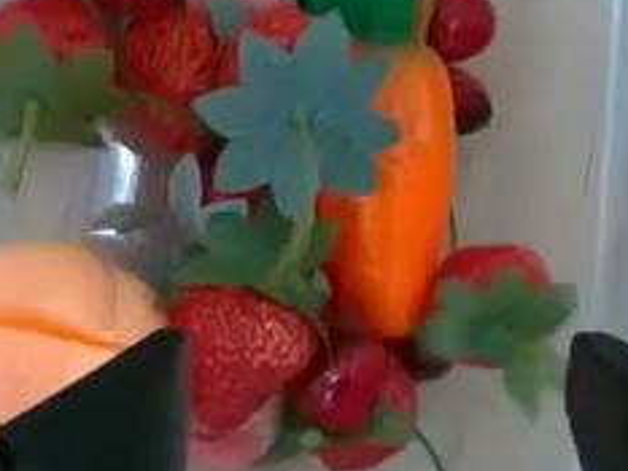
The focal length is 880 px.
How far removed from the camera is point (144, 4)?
198mm

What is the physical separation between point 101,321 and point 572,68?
181mm

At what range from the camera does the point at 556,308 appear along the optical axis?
0.216 metres

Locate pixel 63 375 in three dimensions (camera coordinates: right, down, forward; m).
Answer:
(-0.049, 0.027, 0.171)

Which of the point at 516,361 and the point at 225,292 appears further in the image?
the point at 516,361

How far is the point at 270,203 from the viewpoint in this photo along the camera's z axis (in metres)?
0.195

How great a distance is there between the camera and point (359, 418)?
8.21 inches

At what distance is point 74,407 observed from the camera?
82 mm

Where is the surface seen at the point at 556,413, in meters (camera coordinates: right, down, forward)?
(0.078, 0.057, 0.282)

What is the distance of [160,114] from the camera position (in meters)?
0.201

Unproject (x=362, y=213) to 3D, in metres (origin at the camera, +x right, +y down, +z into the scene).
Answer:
(0.011, -0.005, 0.203)

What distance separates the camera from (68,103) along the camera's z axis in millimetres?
197

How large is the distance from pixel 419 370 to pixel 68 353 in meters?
0.093

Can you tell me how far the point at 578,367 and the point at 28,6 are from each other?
0.146m

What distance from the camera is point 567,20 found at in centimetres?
28.3

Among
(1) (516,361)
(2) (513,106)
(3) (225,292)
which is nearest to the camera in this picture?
(3) (225,292)

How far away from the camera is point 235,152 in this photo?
189 millimetres

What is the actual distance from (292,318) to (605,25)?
165 millimetres

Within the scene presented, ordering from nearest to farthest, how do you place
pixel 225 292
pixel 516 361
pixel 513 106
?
1. pixel 225 292
2. pixel 516 361
3. pixel 513 106

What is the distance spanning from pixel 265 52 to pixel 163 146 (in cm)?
3.7

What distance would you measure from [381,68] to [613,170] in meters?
0.127

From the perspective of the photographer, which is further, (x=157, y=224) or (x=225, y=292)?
(x=157, y=224)
